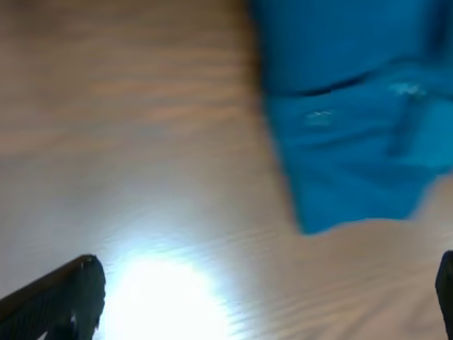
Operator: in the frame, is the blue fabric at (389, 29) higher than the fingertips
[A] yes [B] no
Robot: [A] yes
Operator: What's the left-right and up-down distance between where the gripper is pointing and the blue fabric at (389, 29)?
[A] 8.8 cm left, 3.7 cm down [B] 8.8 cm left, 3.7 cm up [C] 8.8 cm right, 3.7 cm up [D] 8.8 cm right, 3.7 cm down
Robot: [C] 8.8 cm right, 3.7 cm up
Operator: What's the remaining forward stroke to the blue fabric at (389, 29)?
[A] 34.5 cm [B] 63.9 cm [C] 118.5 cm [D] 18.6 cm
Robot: [D] 18.6 cm
